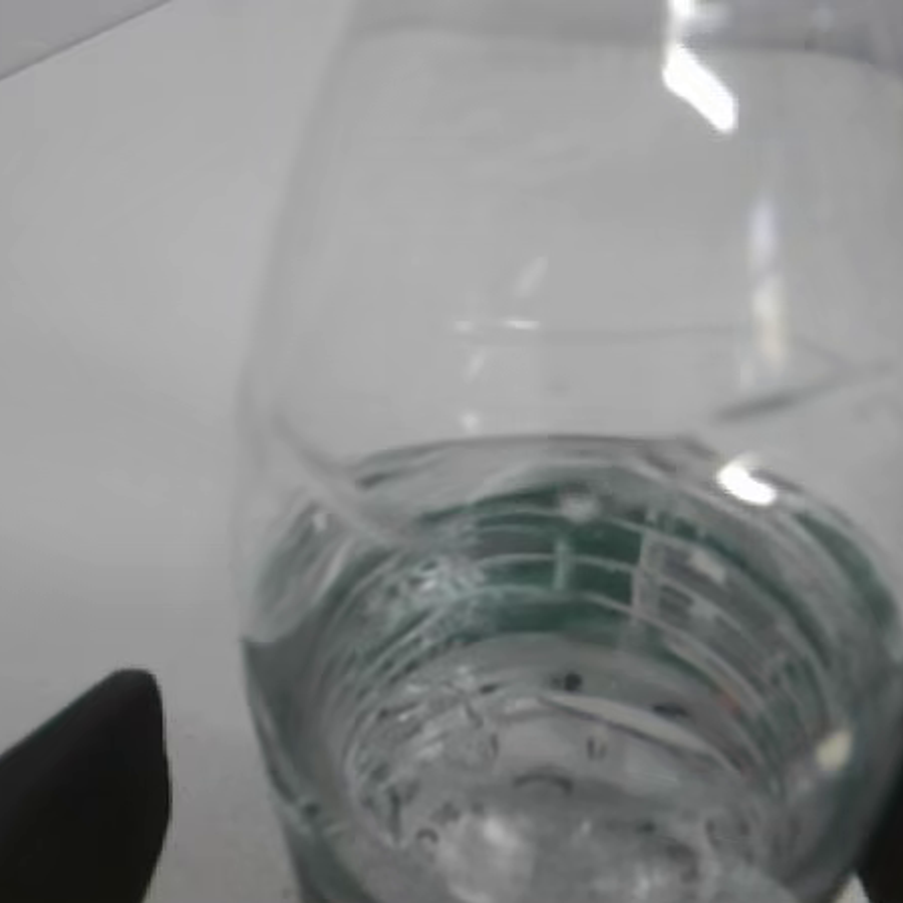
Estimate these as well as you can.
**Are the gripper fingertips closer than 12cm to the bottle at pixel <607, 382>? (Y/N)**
N.

